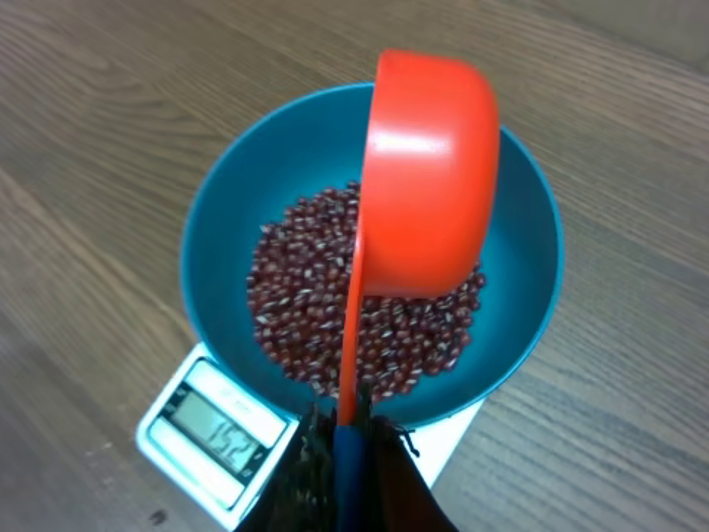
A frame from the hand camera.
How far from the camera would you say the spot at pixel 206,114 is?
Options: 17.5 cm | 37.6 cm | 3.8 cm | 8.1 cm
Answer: 37.6 cm
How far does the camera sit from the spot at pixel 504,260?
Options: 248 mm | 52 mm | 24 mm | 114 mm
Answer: 248 mm
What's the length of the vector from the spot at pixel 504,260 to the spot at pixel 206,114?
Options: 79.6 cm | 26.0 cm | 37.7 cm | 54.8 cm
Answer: 26.0 cm
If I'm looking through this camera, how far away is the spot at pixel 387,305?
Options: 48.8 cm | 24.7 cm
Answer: 24.7 cm
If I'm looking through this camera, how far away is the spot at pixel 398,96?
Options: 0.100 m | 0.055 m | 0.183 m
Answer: 0.100 m
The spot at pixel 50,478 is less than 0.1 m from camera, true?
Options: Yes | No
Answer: No
